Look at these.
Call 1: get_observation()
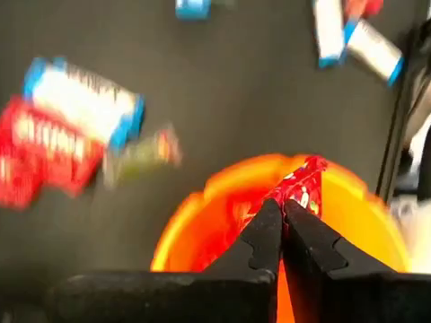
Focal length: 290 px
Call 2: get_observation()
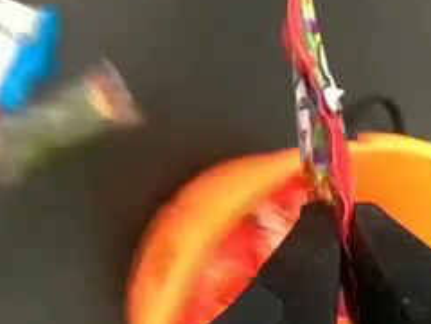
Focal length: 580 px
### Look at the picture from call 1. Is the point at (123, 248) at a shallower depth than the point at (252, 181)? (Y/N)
N.

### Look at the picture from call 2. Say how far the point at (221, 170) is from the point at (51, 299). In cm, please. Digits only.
11.0

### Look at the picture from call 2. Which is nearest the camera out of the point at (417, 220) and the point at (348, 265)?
point at (348, 265)

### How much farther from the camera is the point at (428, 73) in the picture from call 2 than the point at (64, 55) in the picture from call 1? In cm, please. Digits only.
8.2

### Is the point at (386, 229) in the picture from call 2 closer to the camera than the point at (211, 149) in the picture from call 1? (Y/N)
Y.

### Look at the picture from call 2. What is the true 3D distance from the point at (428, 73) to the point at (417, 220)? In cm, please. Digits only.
15.2

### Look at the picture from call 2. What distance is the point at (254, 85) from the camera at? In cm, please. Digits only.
33.7

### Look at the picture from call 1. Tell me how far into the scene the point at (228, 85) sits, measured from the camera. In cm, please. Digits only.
32.1

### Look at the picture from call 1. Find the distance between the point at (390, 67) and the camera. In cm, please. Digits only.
36.3

